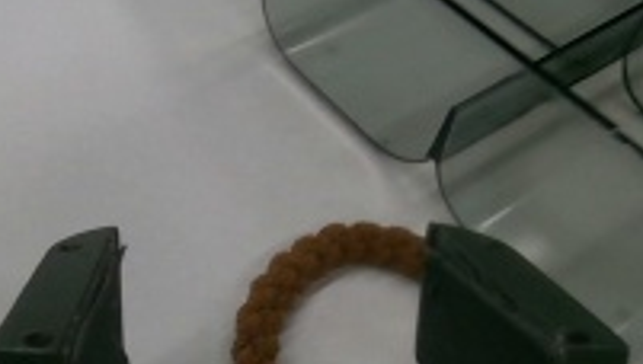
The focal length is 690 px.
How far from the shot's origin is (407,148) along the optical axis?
0.157m

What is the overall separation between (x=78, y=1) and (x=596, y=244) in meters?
0.138

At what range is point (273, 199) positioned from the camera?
0.491ft

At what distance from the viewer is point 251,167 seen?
0.154m

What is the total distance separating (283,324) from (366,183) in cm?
4.0

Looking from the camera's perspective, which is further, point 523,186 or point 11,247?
point 523,186

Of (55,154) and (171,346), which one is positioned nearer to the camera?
(171,346)

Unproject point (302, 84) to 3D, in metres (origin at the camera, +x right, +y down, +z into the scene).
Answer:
(-0.005, -0.023, 0.172)

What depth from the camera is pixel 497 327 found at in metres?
0.079

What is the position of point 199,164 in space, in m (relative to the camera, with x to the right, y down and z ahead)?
(-0.027, -0.004, 0.153)

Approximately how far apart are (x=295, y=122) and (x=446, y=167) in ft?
0.119

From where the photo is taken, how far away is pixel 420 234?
15.0 cm

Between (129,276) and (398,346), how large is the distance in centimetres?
5.3

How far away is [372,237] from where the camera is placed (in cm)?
14.1

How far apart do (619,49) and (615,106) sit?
0.014 metres

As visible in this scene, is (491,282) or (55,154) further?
(55,154)

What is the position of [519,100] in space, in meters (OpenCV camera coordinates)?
(0.035, -0.014, 0.134)

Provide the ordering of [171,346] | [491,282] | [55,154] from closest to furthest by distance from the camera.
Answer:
[491,282] → [171,346] → [55,154]

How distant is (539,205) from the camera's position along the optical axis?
15.7 cm

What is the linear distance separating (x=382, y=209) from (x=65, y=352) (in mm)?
97

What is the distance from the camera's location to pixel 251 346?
12.1 cm

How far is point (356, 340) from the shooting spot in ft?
0.433

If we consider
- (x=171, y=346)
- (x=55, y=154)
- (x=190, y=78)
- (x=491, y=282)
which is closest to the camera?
(x=491, y=282)
